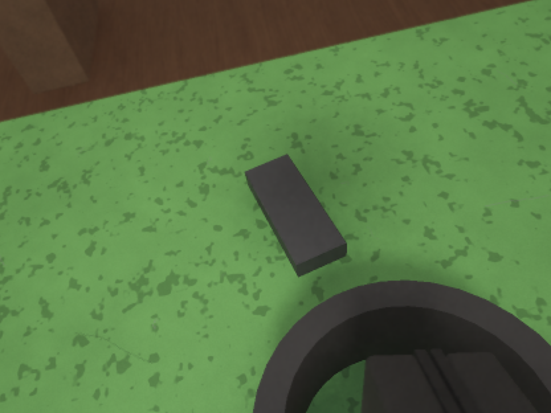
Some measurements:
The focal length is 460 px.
Q: closer to camera: the spot at pixel (399, 97) or the block seen at (296, 216)?
A: the block seen at (296, 216)
Q: Estimate how far from the lens the spot at pixel (501, 72) is. Give it in mm.
A: 282 mm
Q: Between the spot at pixel (141, 147) and the spot at pixel (355, 224), what's closest to the camera?
A: the spot at pixel (355, 224)
Q: Tell me how far into the scene the spot at pixel (31, 192) sits, measured from the camera. Give it in mm.
A: 271 mm
Q: Under 1000 mm from the camera, the spot at pixel (16, 106)? Write 1 for yes and 0 for no.
A: 0
Q: Depth of the spot at pixel (405, 346) from the viewer, in mm?
A: 176 mm
